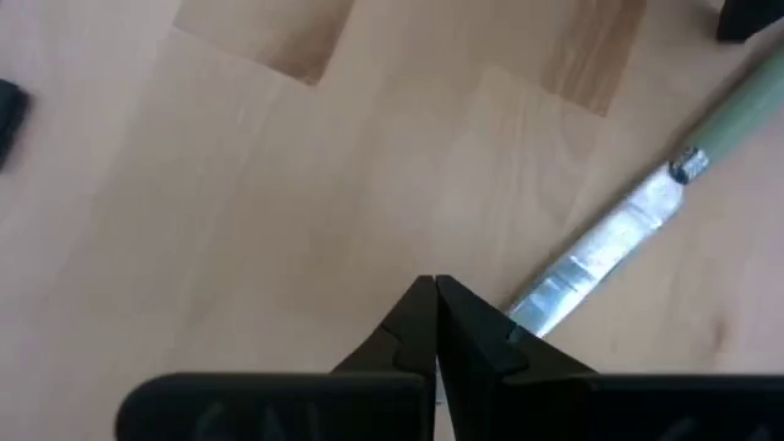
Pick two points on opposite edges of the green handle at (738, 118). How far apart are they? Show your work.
Actual size ≈ 1.3 cm
Edges: (723, 103), (751, 131)
Size in pixels = √((751 - 723)² + (131 - 103)²) = 40 px
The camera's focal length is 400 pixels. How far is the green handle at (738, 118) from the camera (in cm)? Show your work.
Depth = focal length × actual size / size in pixels = 400 × 1.3 / 40 = 13.0 cm
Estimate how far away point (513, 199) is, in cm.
12.8
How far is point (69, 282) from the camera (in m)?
0.109
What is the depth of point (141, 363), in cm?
11.1
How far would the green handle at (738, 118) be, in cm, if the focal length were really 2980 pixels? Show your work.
Depth = focal length × actual size / size in pixels = 2980 × 1.3 / 40 = 96.8 cm
